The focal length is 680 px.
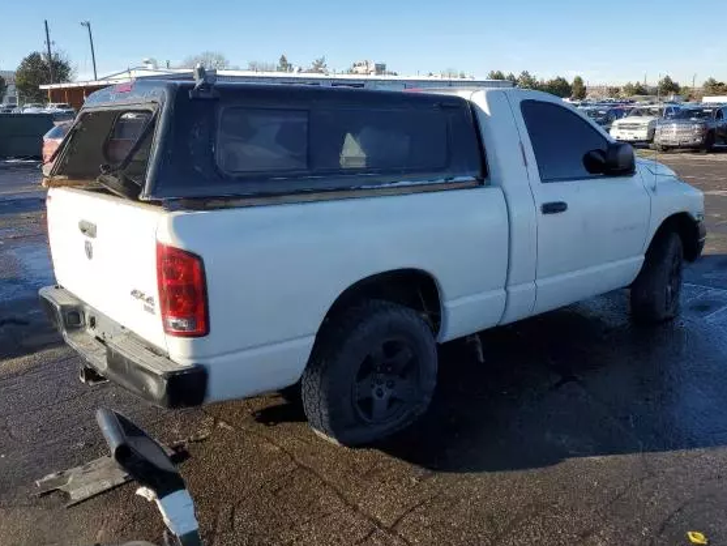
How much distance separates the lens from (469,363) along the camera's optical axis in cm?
512

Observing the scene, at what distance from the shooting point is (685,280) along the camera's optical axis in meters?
7.48

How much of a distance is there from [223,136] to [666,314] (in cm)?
425

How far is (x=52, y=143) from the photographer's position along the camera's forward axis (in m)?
17.9

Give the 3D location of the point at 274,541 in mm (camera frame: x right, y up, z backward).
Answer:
(-391, -1183, -3051)

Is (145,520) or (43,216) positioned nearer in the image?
(145,520)

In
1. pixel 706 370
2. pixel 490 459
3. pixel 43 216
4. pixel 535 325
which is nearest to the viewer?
pixel 490 459

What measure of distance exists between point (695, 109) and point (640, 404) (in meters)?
26.7

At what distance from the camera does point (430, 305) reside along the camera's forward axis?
4101 mm

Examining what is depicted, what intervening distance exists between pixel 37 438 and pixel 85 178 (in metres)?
1.62

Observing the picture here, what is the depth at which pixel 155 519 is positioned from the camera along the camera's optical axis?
3215 millimetres

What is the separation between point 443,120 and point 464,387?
180cm

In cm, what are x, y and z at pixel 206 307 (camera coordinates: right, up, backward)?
(-68, -15, -298)

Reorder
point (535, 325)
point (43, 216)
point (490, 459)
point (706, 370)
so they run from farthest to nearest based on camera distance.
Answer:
1. point (43, 216)
2. point (535, 325)
3. point (706, 370)
4. point (490, 459)

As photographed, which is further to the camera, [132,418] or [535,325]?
[535,325]

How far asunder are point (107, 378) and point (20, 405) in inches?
54.2

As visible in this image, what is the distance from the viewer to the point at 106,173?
366cm

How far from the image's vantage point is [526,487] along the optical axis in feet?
11.2

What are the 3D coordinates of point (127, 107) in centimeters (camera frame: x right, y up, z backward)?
(-127, 89, -369)

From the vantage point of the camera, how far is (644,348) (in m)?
5.33

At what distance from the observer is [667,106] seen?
28.3 m

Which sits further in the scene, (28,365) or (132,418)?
(28,365)

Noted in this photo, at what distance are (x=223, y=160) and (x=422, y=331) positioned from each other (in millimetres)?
1428
